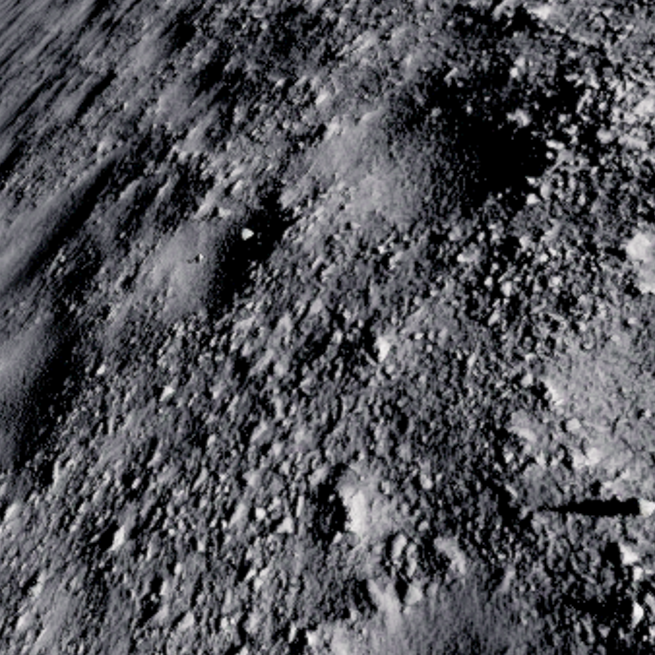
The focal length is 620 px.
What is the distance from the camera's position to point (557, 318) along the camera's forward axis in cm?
183

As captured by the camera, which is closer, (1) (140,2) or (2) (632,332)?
(2) (632,332)

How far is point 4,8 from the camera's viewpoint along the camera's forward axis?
16179 mm

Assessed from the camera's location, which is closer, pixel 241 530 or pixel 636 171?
pixel 241 530

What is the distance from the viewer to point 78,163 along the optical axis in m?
4.82

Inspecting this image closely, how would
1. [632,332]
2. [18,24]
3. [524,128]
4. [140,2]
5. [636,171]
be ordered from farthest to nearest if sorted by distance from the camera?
[18,24], [140,2], [524,128], [636,171], [632,332]

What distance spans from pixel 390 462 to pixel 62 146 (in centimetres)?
484

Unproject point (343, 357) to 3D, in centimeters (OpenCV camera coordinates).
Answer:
(4, 11, 209)

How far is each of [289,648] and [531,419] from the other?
84 centimetres

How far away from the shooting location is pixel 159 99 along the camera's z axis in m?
4.81

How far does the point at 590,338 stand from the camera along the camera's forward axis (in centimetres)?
175

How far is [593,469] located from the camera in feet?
4.93

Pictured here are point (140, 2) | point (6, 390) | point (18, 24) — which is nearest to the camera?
point (6, 390)

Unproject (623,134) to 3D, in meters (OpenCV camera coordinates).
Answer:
(0.90, -0.59, 2.21)

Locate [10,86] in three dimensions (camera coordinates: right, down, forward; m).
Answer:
(-4.55, -3.42, 8.59)

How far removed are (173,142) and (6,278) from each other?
145cm

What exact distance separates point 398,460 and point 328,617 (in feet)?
1.51

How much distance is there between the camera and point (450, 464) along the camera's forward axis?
1.66 metres

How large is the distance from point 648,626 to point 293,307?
4.93ft

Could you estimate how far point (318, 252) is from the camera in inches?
100

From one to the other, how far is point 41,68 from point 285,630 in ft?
28.6

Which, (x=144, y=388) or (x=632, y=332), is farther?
(x=144, y=388)

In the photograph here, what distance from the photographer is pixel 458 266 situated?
2.14 metres
